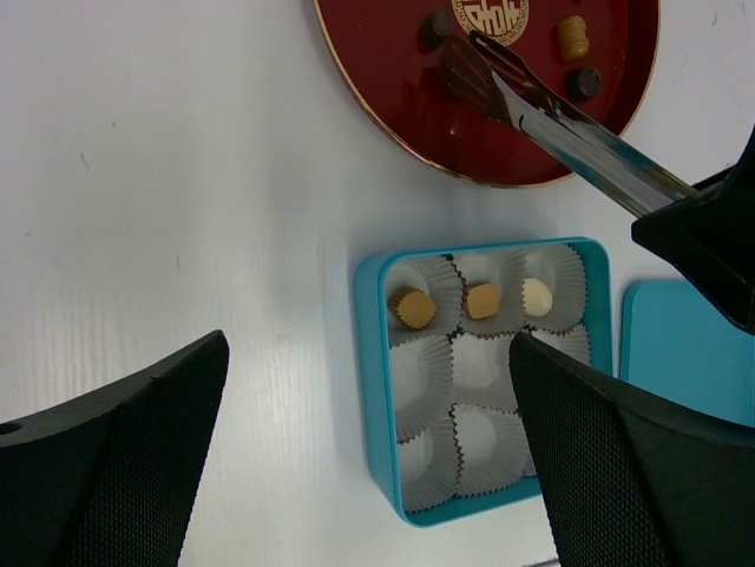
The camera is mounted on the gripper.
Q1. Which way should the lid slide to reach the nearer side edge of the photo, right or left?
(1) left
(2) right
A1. 2

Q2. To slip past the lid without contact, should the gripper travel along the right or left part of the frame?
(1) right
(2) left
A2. 2

